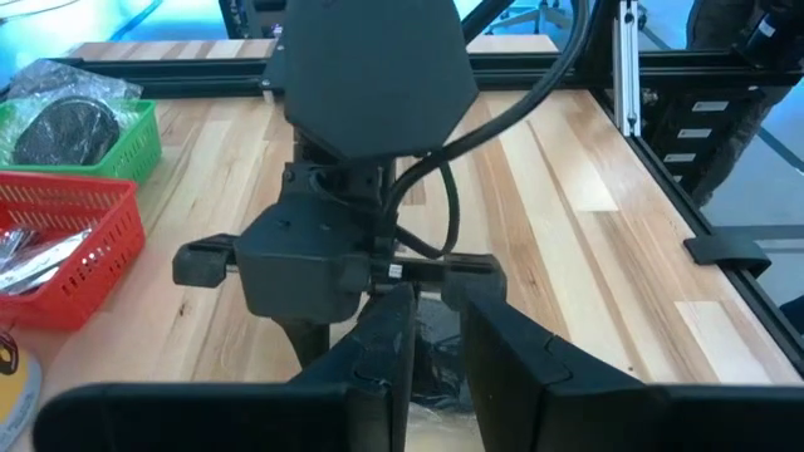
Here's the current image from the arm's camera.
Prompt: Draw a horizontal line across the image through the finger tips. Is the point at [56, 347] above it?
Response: nope

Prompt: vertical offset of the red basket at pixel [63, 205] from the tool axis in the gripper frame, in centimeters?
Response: 3.9 down

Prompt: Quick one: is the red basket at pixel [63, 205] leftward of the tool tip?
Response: yep

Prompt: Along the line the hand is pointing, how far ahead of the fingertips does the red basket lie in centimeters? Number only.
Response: 22.2

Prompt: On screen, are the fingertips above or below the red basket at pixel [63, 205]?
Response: below

